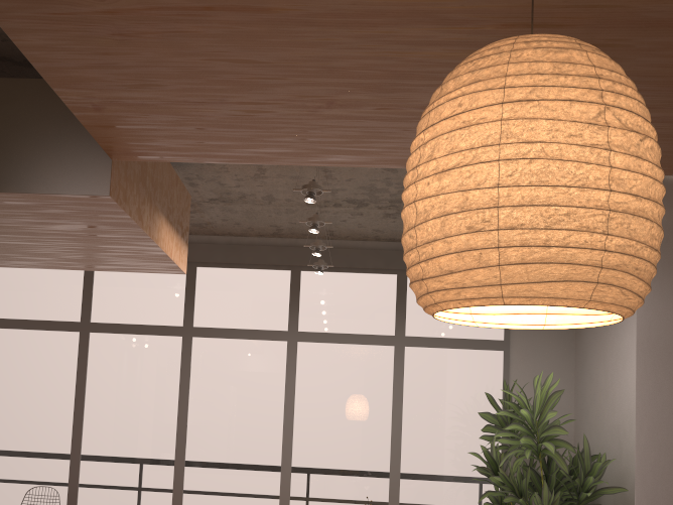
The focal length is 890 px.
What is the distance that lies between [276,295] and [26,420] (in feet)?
8.93

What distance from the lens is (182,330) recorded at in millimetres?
8502

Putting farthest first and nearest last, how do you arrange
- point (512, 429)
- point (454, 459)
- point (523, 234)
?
point (454, 459)
point (512, 429)
point (523, 234)

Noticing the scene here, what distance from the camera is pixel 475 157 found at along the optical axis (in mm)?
1353

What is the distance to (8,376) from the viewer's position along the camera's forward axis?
8424mm

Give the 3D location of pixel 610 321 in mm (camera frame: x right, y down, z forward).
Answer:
(458, 117, 1533)

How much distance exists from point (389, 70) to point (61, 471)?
644 cm

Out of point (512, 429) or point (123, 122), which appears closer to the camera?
point (123, 122)

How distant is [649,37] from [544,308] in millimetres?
1518

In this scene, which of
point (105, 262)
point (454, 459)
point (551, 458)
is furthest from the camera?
point (454, 459)

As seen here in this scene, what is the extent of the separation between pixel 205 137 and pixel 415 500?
5306 mm

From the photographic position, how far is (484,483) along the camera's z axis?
8219 millimetres

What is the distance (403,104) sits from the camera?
3.43 m

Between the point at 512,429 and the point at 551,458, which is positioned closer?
the point at 551,458

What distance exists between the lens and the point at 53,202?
437 cm

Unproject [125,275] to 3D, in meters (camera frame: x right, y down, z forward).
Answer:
(-2.07, 0.22, 8.62)

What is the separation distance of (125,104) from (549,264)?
2550mm

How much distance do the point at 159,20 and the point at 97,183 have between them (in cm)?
160

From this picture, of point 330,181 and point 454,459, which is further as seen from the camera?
point 454,459

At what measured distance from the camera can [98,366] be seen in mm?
8440

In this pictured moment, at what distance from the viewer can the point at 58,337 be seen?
27.9 ft

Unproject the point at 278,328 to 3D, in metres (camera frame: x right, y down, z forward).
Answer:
(-0.56, 0.73, 8.51)

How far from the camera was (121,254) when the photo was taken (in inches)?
223
